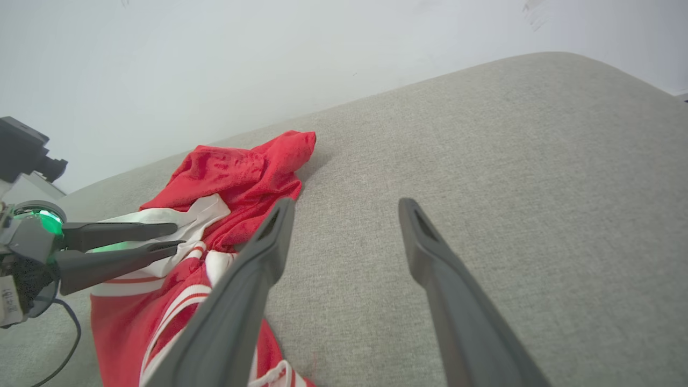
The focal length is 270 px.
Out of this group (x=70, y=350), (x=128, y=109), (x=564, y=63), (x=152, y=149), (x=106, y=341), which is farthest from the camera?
(x=152, y=149)

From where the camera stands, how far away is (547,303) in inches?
6.07

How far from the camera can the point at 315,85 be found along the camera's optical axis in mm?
588

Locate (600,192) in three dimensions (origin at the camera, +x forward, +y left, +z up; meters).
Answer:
(0.192, -0.196, -0.002)

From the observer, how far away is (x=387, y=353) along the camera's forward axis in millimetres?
161

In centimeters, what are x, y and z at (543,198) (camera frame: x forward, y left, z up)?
(20.1, -15.7, -0.7)

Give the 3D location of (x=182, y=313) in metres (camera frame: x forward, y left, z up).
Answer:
(0.166, 0.103, -0.080)

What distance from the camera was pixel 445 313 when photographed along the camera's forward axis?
0.219 ft

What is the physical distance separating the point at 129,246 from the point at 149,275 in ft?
0.15

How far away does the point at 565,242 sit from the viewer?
174 millimetres

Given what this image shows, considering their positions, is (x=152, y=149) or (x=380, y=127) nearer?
(x=380, y=127)

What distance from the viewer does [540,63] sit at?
35.4 cm

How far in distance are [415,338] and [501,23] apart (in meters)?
0.60

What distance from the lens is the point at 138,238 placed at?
0.764ft

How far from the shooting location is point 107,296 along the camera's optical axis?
0.21 metres

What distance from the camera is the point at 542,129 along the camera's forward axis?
253 mm

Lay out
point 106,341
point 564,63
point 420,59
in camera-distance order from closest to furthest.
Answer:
1. point 106,341
2. point 564,63
3. point 420,59

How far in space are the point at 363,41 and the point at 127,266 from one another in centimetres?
53.4

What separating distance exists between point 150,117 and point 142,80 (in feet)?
0.31

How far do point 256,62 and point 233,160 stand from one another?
391 mm

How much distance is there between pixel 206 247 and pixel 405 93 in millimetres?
334

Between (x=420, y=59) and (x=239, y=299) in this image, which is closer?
(x=239, y=299)

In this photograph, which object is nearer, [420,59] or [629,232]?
[629,232]
